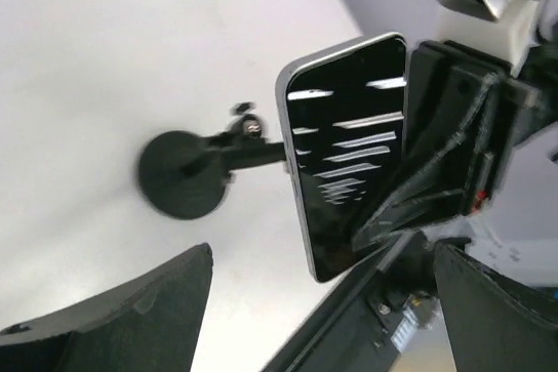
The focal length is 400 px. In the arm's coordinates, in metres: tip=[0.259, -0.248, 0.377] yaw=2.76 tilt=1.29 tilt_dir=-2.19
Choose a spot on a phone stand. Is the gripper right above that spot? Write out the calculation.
Phone stand: at (185, 166)
Spot straight below the gripper: (102, 307)
Offset right in the image ≈ 0.060 m
Offset up in the image ≈ 0.168 m
Image right, in the arm's axes = (cos(yaw), sin(yaw)) = (cos(2.76), sin(2.76)) = (-0.928, 0.372)
Image up, in the arm's axes = (-sin(yaw), cos(yaw)) = (-0.372, -0.928)
Move = offset right * image right + offset up * image up = 0.060 * (-0.928, 0.372) + 0.168 * (-0.372, -0.928) = (-0.118, -0.134) m
Target = tip + move = (0.259, -0.248) + (-0.118, -0.134) = (0.141, -0.382) m
Length of the move = sqrt((-0.118)^2 + (-0.134)^2) = 0.179 m
Lined up (within 0.02 m)? 0.179 >= 0.02, so no
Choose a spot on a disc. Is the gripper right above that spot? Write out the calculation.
Disc: at (185, 195)
Spot straight below the gripper: (102, 307)
Offset right in the image ≈ 0.065 m
Offset up in the image ≈ 0.133 m
Image right, in the arm's axes = (cos(yaw), sin(yaw)) = (cos(2.76), sin(2.76)) = (-0.928, 0.372)
Image up, in the arm's axes = (-sin(yaw), cos(yaw)) = (-0.372, -0.928)
Move = offset right * image right + offset up * image up = 0.065 * (-0.928, 0.372) + 0.133 * (-0.372, -0.928) = (-0.110, -0.099) m
Target = tip + move = (0.259, -0.248) + (-0.110, -0.099) = (0.149, -0.347) m
Length of the move = sqrt((-0.110)^2 + (-0.099)^2) = 0.148 m
Lined up (within 0.02 m)? 0.148 >= 0.02, so no
